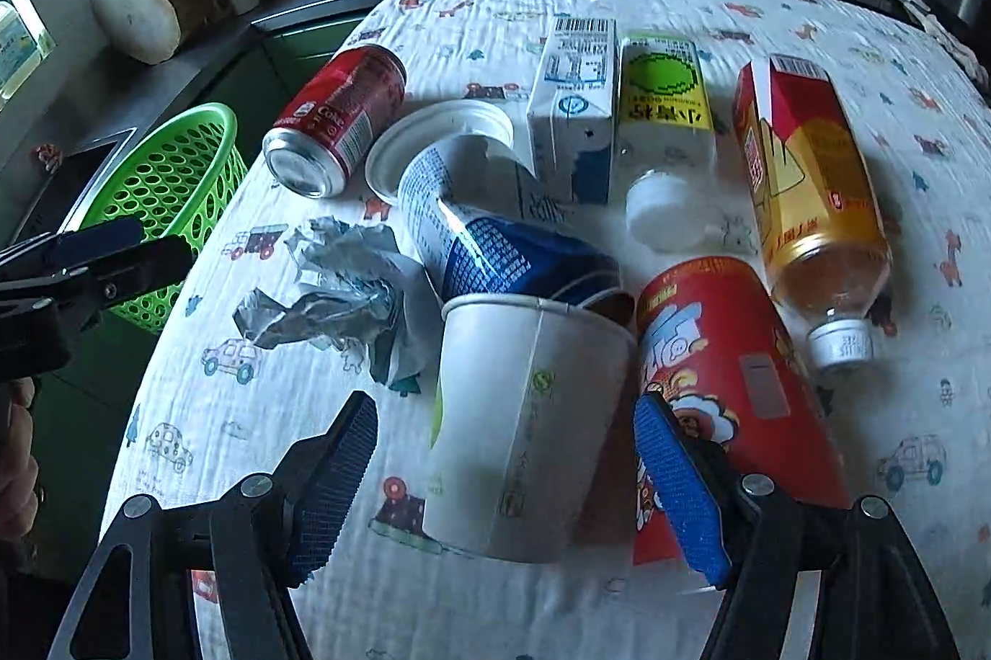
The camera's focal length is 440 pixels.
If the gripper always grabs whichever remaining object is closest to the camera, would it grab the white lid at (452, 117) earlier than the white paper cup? no
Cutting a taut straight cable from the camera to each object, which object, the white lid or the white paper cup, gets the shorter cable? the white paper cup
